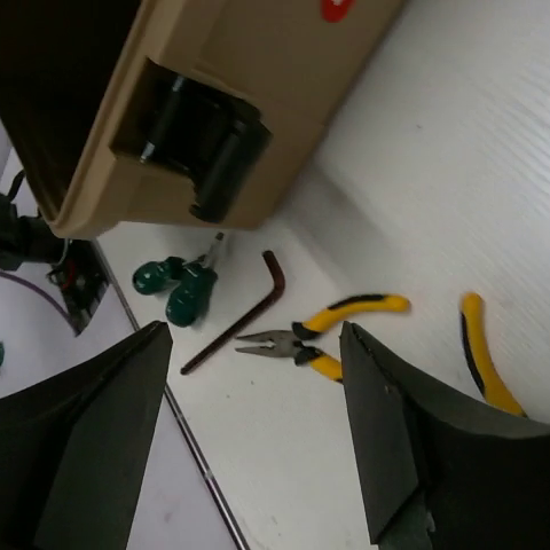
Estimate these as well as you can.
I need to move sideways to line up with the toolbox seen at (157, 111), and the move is 2.1 inches to the left.
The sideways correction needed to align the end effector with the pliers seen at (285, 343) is 0.6 inches to the right.
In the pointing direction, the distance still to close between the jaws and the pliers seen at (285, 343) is 4.2 inches.
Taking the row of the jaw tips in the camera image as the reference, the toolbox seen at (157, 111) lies above it.
